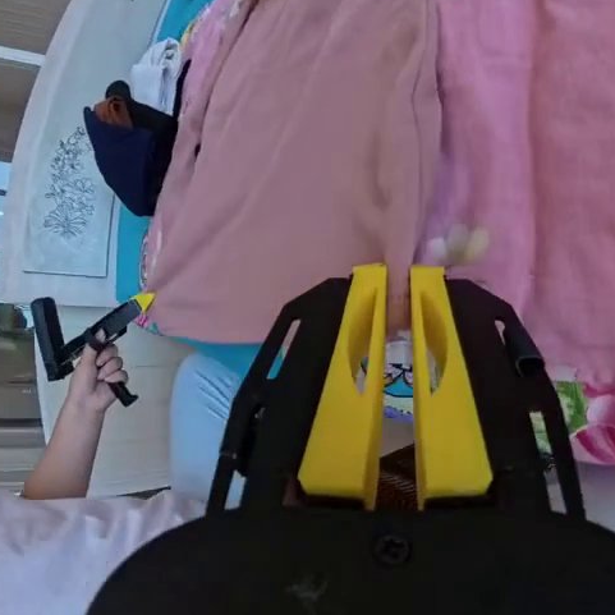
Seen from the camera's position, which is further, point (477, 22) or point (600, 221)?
point (477, 22)

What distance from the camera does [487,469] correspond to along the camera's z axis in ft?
0.191

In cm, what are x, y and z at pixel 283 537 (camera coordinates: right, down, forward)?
(-0.5, 3.6, 5.2)

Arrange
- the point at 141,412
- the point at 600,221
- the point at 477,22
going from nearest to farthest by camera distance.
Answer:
the point at 600,221, the point at 477,22, the point at 141,412

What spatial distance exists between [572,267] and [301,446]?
17.0 centimetres

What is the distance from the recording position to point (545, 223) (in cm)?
16.7

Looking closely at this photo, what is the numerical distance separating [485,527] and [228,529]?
0.133ft

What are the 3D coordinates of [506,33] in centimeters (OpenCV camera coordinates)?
(12.3, -18.2, 16.9)

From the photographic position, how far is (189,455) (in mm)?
584

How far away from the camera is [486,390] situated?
0.071 metres

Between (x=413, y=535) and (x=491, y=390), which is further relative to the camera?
(x=491, y=390)

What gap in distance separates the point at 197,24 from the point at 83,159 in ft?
2.407

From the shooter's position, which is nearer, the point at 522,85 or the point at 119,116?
the point at 522,85

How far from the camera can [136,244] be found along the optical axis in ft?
3.685

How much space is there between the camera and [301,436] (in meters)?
0.072

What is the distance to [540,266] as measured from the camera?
0.567 ft

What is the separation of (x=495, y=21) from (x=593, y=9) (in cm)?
7.2

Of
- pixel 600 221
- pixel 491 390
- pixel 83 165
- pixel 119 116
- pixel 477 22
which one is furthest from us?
pixel 83 165

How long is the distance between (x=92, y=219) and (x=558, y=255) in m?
1.519

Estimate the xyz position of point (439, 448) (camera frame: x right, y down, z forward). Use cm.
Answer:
(2.4, 2.8, 6.4)

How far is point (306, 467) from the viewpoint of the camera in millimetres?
67

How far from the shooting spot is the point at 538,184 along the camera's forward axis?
6.64 inches

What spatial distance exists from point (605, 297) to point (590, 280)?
0.012 meters
